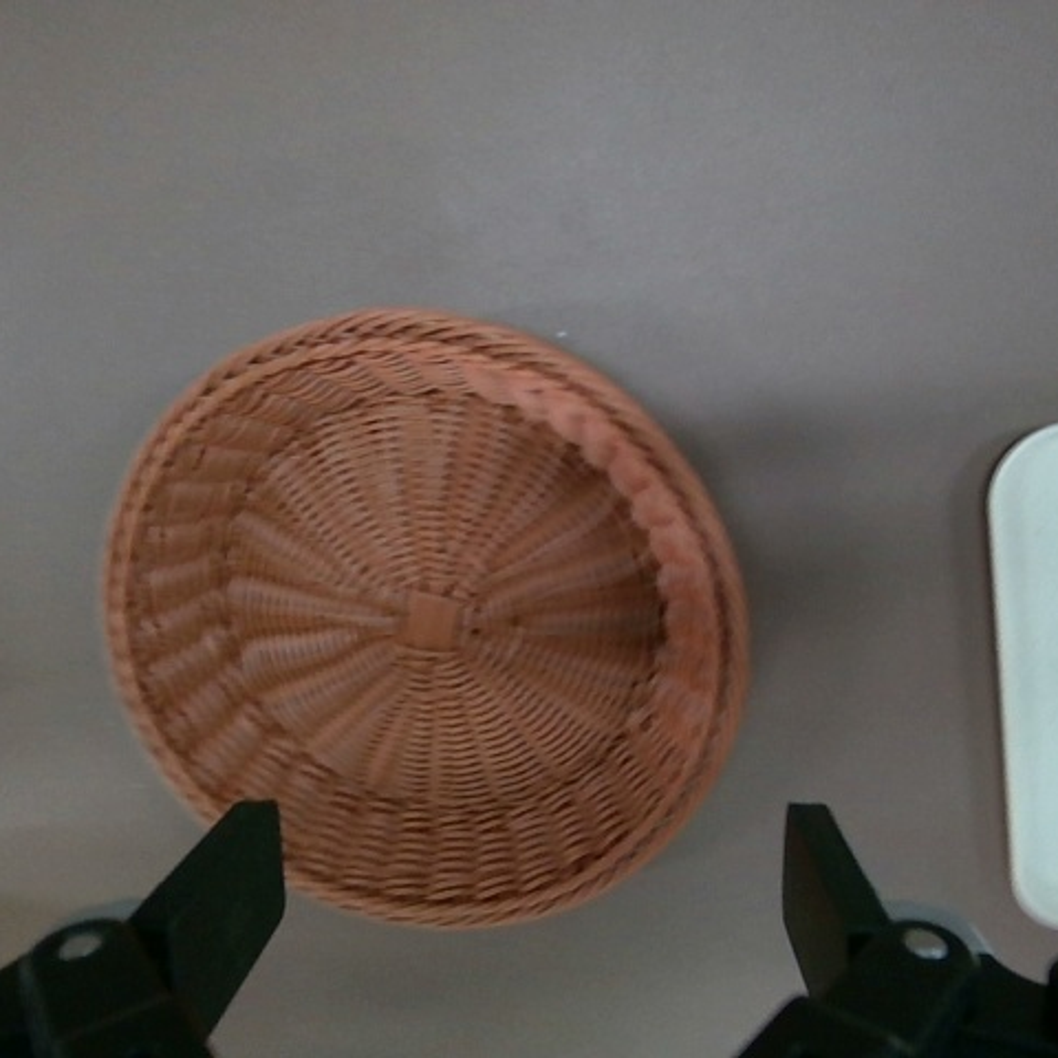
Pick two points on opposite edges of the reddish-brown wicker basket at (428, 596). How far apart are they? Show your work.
True size ≈ 28.5 cm
Edges: (167, 417), (689, 812)
Size in the image = √((689 - 167)² + (812 - 417)²) = 655 px
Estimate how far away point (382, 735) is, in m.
0.439
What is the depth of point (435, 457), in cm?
39.9
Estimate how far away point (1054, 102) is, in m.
0.356
